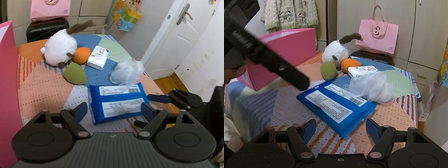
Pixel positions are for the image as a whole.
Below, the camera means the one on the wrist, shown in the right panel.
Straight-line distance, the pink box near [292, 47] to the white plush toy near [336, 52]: 139 mm.
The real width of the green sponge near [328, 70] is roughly 40 mm.
